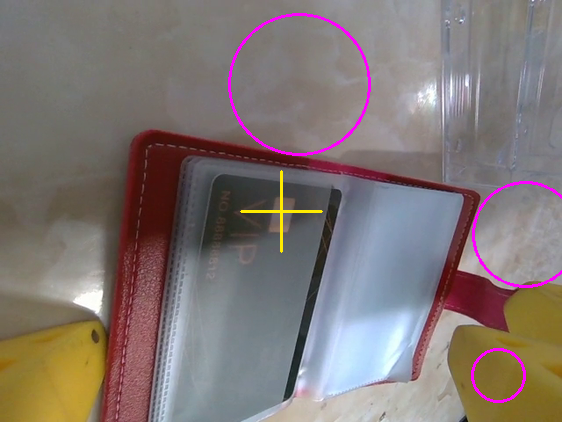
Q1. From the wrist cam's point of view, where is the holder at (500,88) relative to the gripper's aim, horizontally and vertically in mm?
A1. 130 mm to the right and 50 mm up.

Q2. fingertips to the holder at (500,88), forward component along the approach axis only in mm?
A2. 143 mm.

